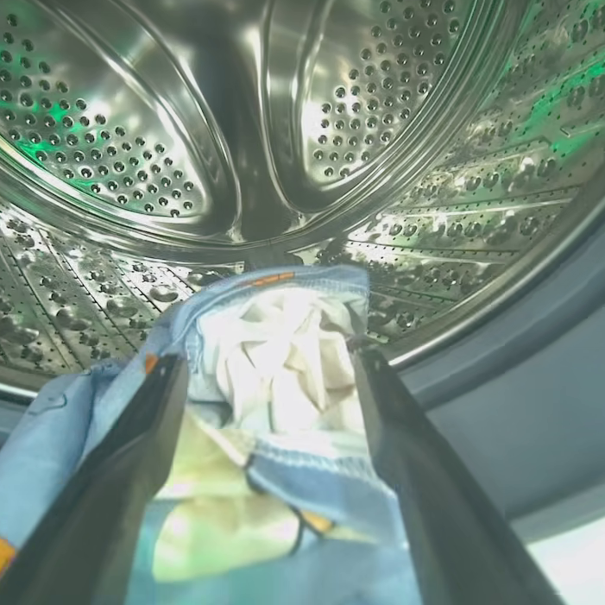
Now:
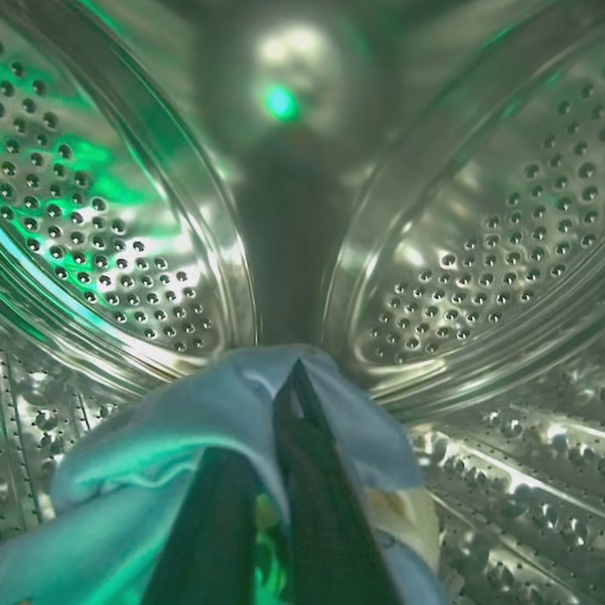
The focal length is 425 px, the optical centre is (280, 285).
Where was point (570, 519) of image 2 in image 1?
[470, 224]
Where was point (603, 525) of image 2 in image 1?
[490, 216]
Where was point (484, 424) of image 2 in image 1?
[413, 196]
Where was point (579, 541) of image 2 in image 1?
[476, 232]
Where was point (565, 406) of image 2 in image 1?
[461, 158]
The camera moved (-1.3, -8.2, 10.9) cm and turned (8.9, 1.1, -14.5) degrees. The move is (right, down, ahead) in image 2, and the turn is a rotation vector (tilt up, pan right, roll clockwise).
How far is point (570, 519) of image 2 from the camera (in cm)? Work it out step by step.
Same point in image 1: (470, 224)
Lens distortion: too large to triangulate
Estimated depth ≈ 21.7 cm
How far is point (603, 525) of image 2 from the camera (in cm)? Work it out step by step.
Same point in image 1: (490, 216)
Lens distortion: too large to triangulate
Estimated depth ≈ 20.6 cm
